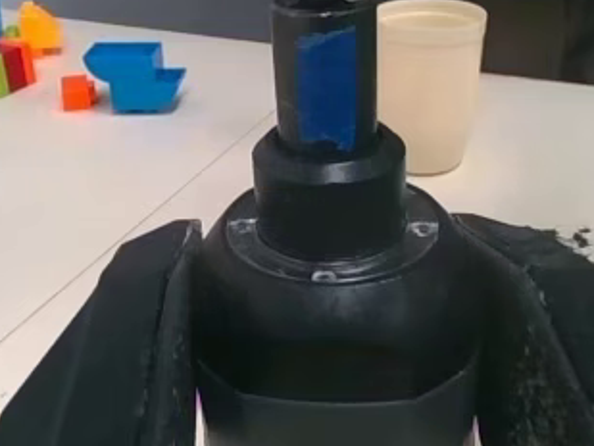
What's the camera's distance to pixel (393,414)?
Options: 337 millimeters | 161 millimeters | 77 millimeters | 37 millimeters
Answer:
77 millimeters
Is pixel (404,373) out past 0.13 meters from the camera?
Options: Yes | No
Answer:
No
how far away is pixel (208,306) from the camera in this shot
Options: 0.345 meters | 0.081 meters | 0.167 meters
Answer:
0.081 meters
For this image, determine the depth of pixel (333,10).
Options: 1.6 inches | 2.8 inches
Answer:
2.8 inches
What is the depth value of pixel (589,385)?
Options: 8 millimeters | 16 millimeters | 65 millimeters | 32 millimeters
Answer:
65 millimeters
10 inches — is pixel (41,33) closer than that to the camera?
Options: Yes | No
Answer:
No
